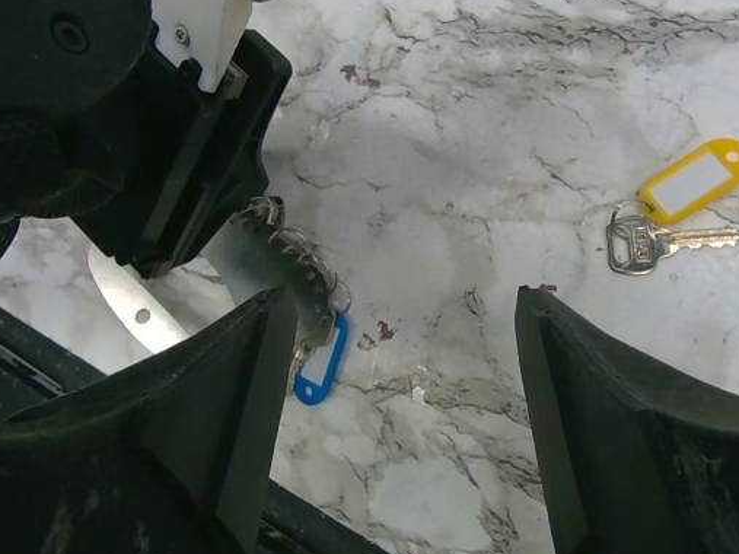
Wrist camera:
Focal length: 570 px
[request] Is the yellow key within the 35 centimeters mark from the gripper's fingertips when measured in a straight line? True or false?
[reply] True
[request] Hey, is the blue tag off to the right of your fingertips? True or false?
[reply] False
